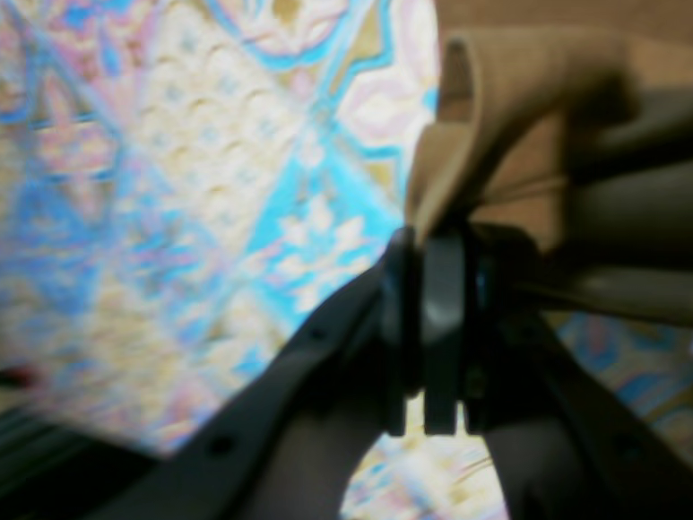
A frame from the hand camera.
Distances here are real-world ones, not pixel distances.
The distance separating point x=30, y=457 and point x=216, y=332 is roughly 14 inches.
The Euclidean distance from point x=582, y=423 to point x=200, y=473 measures 2 inches.
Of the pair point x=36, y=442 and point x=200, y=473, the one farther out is point x=36, y=442.
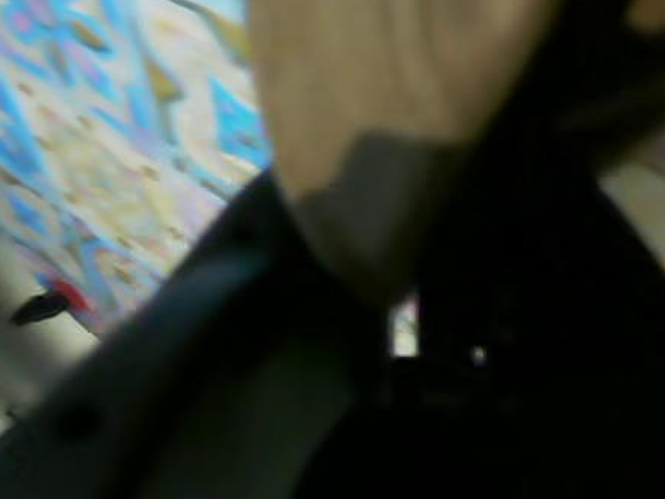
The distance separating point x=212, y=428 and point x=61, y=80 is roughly 10 inches.
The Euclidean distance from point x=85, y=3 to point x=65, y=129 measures 3 inches.
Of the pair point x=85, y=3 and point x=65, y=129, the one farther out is point x=65, y=129.
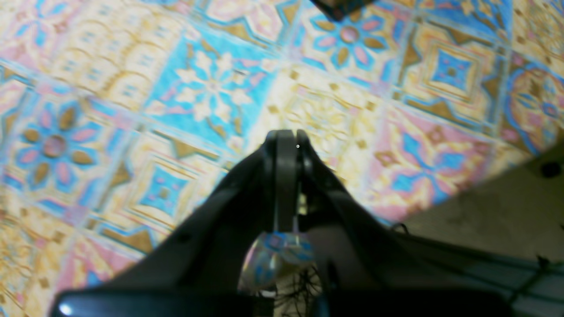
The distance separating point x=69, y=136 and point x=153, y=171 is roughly 3 inches.
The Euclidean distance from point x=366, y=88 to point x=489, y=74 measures 4 inches.
